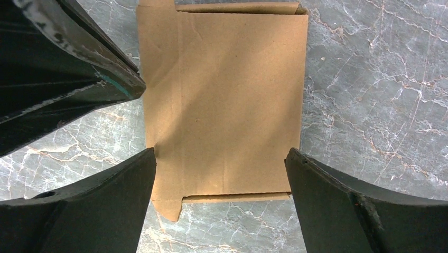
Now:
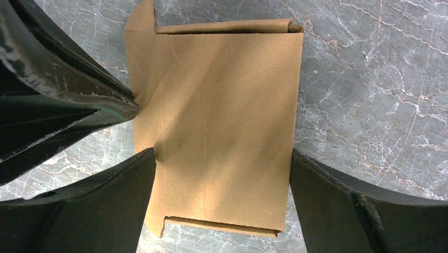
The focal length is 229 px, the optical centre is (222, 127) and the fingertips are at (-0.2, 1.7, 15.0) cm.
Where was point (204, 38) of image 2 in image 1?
[223, 17]
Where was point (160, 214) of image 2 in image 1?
[177, 196]
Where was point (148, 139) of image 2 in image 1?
[162, 122]
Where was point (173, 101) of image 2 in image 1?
[192, 77]
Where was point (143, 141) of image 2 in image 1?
[158, 124]
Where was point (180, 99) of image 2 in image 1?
[200, 75]
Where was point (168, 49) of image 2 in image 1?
[188, 26]
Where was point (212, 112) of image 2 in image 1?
[230, 86]
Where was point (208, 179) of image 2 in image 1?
[227, 153]
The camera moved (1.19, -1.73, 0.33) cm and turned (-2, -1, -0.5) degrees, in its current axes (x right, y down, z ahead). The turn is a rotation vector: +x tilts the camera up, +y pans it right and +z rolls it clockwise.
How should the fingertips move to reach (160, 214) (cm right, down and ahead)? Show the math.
In image 1: (177, 196)
Lens distortion: small
Corrected for the turn = (177, 196) rotated by (2, 1, 0.5) degrees = (181, 187)
Disparity in y = 187 - 214 = -27 px
Pixels from centre = 187 - 127 = 60 px
Depth = (focal length × move down - pixels from centre × move ahead) / disparity = (229 × (-1.73) - 60 × 0.33) / (-27) = (-396.17 - 19.8) / (-27) = -415.97 / (-27) = 15.4 cm
Right of the camera = (x - centre x) × depth / focal length = (160 - 222) × 15.4 / 229 = -4.2 cm
Down from the camera = (y - centre y) × depth / focal length = (214 - 127) × 15.4 / 229 = 5.9 cm
Offset = (right, down, depth) - fingertips = (-4.2, 5.9, 15.4) - (-0.2, 1.7, 15.0) = (-4.0, 4.2, 0.4) cm
Between the fingers? no
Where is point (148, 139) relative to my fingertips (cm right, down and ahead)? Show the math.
In image 1: (162, 122)
Lens distortion: small
Corrected for the turn = (162, 122) rotated by (2, 1, 0.5) degrees = (166, 114)
Disparity in y = 114 - 139 = -25 px
Pixels from centre = 114 - 127 = -13 px
Depth = (focal length × move down - pixels from centre × move ahead) / disparity = (229 × (-1.73) - (-13) × 0.33) / (-25) = (-396.17 - (-4.29)) / (-25) = -391.88 / (-25) = 15.7 cm
Right of the camera = (x - centre x) × depth / focal length = (148 - 222) × 15.7 / 229 = -5.1 cm
Down from the camera = (y - centre y) × depth / focal length = (139 - 127) × 15.7 / 229 = 0.8 cm
Offset = (right, down, depth) - fingertips = (-5.1, 0.8, 15.7) - (-0.2, 1.7, 15.0) = (-4.9, -0.9, 0.7) cm
Between the fingers? maybe
